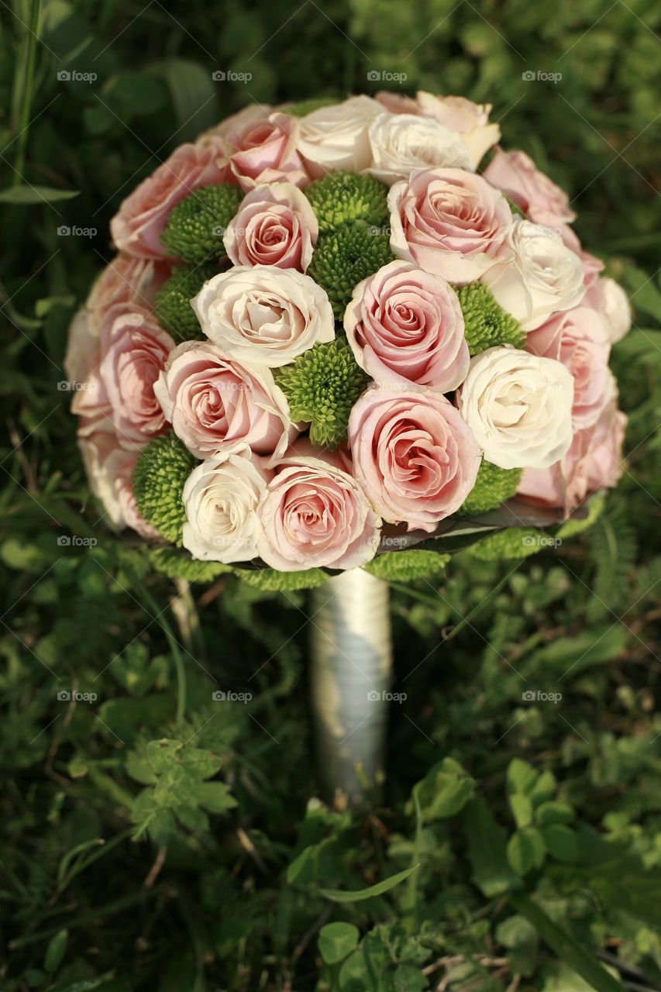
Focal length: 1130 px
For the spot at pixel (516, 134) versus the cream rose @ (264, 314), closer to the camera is the cream rose @ (264, 314).
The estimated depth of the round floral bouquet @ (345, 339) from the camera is 43 centimeters.
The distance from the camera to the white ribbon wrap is 52 centimeters.
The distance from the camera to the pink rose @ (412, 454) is 41 centimeters.
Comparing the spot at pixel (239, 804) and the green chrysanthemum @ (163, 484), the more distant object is the spot at pixel (239, 804).
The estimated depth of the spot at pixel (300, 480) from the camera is 41 centimeters.
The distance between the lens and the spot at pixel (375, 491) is 41 centimeters.
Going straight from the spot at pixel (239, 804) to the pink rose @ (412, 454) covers 24 centimeters.
